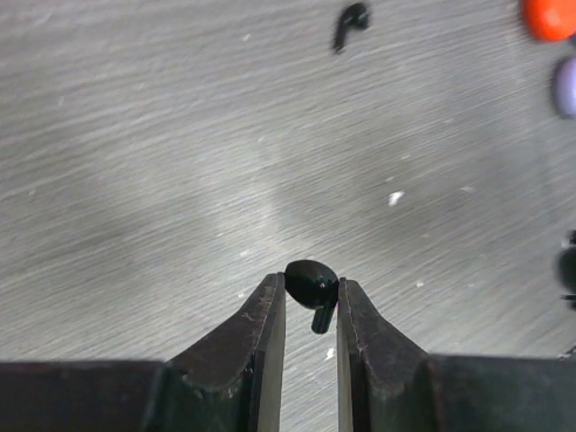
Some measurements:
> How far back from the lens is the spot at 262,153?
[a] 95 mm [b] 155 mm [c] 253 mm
[c]
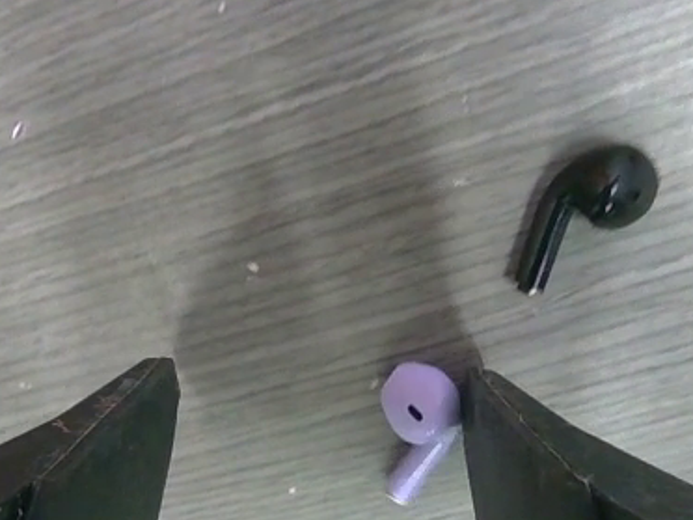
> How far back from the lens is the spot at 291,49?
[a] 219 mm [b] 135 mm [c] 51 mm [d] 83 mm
[b]
